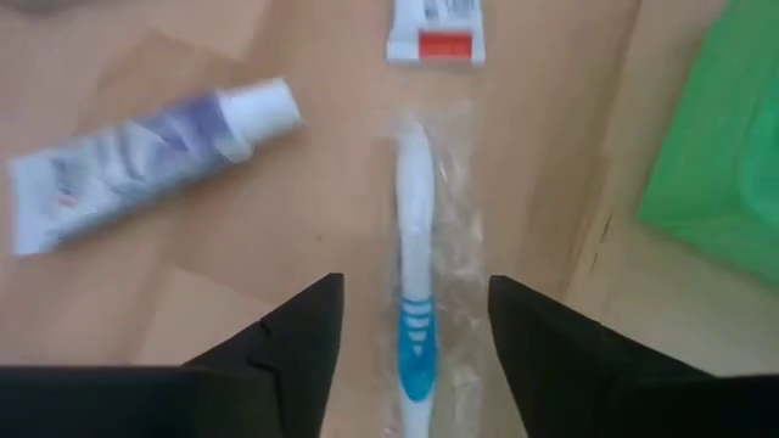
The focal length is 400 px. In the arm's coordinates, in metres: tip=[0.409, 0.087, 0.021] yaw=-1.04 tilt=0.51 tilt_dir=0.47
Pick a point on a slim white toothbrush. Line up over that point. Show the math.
Slim white toothbrush: pixel (413, 257)
Spot straight below the gripper: (416, 286)
Gap right in the picture ~ -0.001 m
Gap up in the picture ~ 0.010 m
Picture right, in the arm's axes = (cos(yaw), sin(yaw)) = (cos(-1.04), sin(-1.04)) = (0.506, -0.862)
Picture up, in the arm's axes = (-sin(yaw), cos(yaw)) = (0.862, 0.506)
Move = gap right * picture right + gap up * picture up = -0.001 * (0.506, -0.862) + 0.010 * (0.862, 0.506) = (0.008, 0.006) m
Target = tip + move = (0.409, 0.087) + (0.008, 0.006) = (0.417, 0.093) m
Distance to move = sqrt(0.008**2 + 0.006**2) = 0.010 m
Lined up already (within 0.02 m)? 0.010 < 0.02, so yes
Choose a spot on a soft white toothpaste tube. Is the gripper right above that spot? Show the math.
Soft white toothpaste tube: pixel (147, 151)
Spot straight below the gripper: (416, 286)
Gap right in the picture ~ -0.086 m
Gap up in the picture ~ 0.041 m
Picture right, in the arm's axes = (cos(yaw), sin(yaw)) = (cos(-1.04), sin(-1.04)) = (0.506, -0.862)
Picture up, in the arm's axes = (-sin(yaw), cos(yaw)) = (0.862, 0.506)
Move = gap right * picture right + gap up * picture up = -0.086 * (0.506, -0.862) + 0.041 * (0.862, 0.506) = (-0.008, 0.095) m
Target = tip + move = (0.409, 0.087) + (-0.008, 0.095) = (0.401, 0.182) m
Distance to move = sqrt((-0.008)**2 + 0.095**2) = 0.095 m
Lined up (within 0.02 m)? 0.095 >= 0.02, so no
